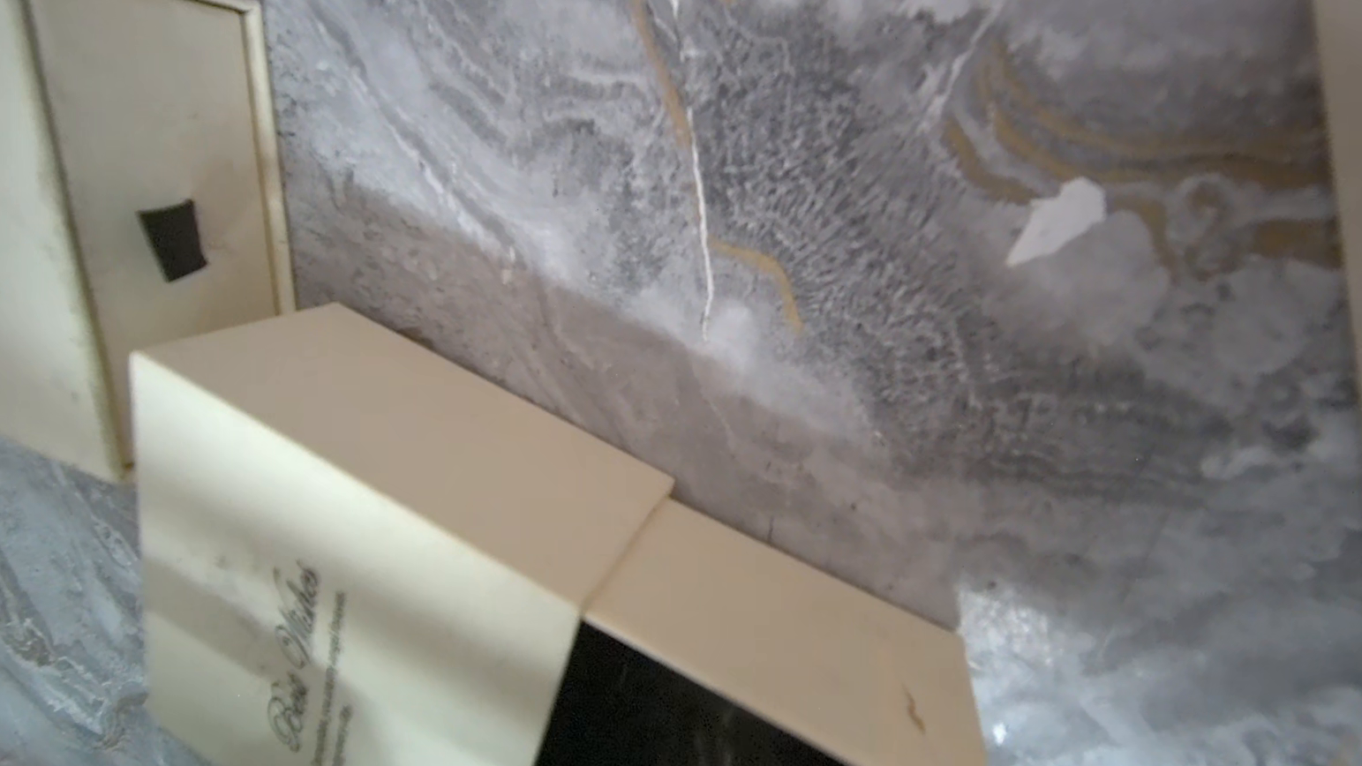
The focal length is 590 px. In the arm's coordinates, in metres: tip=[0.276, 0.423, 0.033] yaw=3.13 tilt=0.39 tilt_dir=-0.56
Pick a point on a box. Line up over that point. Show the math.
Box: at (87, 78)
Where the gripper would land: (757, 634)
Offset right in the picture ≈ -0.101 m
Offset up in the picture ≈ 0.090 m
Picture right, in the arm's axes = (cos(yaw), sin(yaw)) = (cos(3.13), sin(3.13)) = (-1.000, 0.012)
Picture up, in the arm's axes = (-sin(yaw), cos(yaw)) = (-0.012, -1.000)
Move = offset right × picture right + offset up × picture up = -0.101 × (-1.000, 0.012) + 0.090 × (-0.012, -1.000) = (0.100, -0.091) m
Target = tip + move = (0.276, 0.423) + (0.100, -0.091) = (0.376, 0.332) m
Length of the move = √(0.100² + (-0.091)²) = 0.135 m
Lined up to begin with (within 0.02 m)? 0.135 ≥ 0.02, so no
